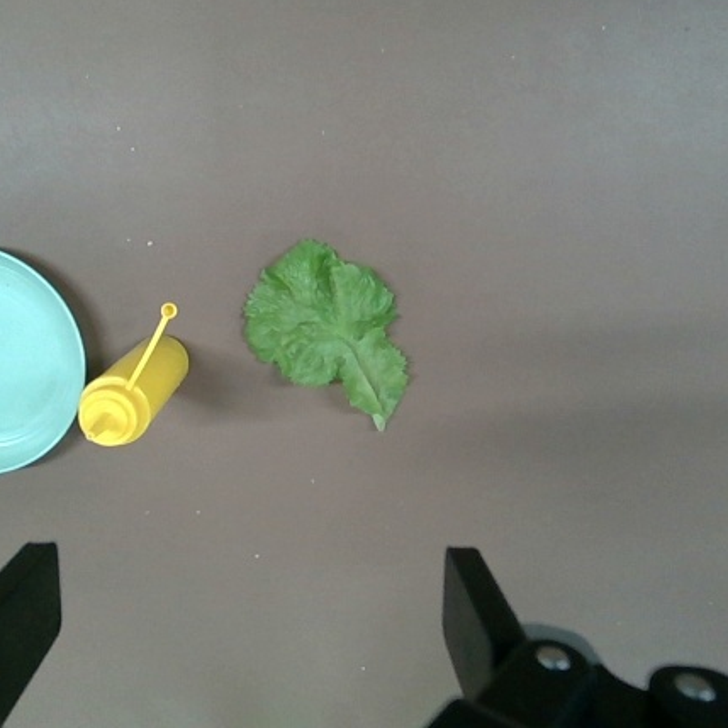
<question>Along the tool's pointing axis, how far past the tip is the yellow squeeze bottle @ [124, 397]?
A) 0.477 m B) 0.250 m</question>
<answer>B</answer>
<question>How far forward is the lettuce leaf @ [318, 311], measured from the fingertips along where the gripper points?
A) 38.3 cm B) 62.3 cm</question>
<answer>A</answer>
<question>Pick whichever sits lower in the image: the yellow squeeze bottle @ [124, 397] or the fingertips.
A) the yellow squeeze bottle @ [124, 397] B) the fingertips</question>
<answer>B</answer>
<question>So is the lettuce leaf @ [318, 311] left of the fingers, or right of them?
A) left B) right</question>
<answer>B</answer>
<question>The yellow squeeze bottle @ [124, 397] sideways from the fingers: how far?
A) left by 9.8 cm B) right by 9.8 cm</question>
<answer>A</answer>
